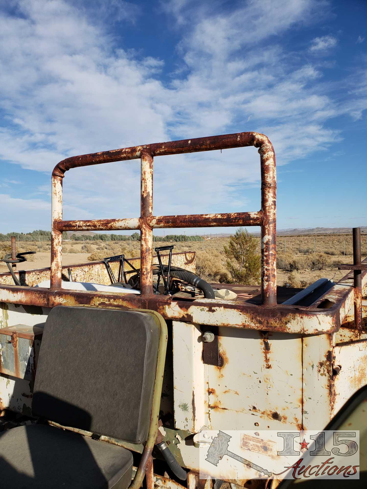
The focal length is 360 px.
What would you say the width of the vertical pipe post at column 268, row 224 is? 0.05 m wide.
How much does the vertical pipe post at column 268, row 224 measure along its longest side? Roughly 0.58 m at its longest.
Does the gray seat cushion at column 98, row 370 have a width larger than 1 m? No.
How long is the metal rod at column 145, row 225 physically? 0.57 m, roughly.
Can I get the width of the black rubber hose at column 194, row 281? Looks like 0.06 m.
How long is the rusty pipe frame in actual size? About 0.87 m.
